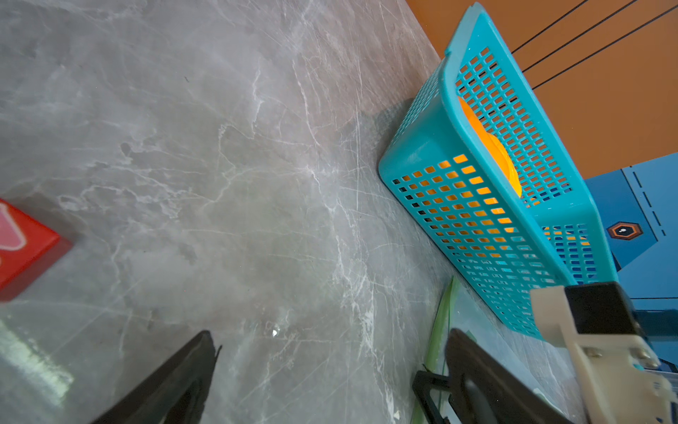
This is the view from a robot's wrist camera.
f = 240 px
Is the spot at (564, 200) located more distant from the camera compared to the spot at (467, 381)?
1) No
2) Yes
2
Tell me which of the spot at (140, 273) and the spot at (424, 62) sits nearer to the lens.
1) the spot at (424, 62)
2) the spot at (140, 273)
2
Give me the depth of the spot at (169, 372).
3 inches
